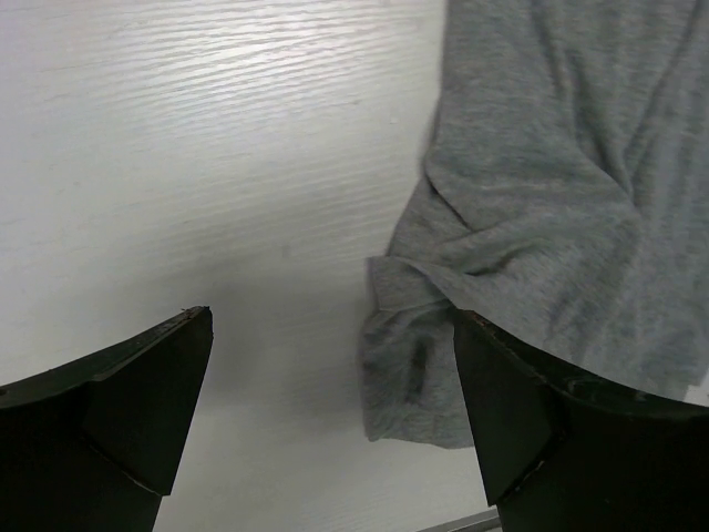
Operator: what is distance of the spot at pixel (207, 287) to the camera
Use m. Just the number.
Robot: 0.213
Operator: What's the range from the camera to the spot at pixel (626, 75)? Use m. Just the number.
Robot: 0.217
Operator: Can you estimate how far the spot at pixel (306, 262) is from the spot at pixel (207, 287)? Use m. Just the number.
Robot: 0.050
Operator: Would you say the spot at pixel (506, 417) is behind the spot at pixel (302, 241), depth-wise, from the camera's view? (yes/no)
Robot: No
